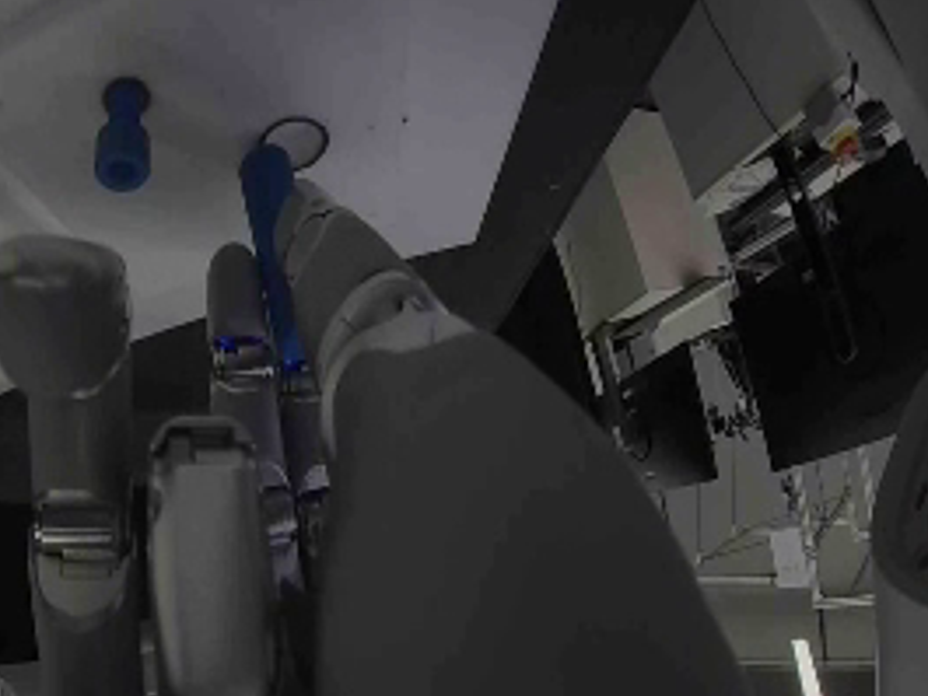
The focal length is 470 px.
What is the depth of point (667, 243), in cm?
132.7
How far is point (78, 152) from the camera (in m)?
0.104
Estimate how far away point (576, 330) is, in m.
1.408
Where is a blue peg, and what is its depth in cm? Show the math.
Position in the image: (127, 127)
Opposite edges: (122, 78), (122, 194)
Size in the image = 194 − 78 = 116 px
Real size ≈ 2.4 cm
Distance = focal length × real size / size in the image = 470 × 2.4 / 116 = 9.7 cm
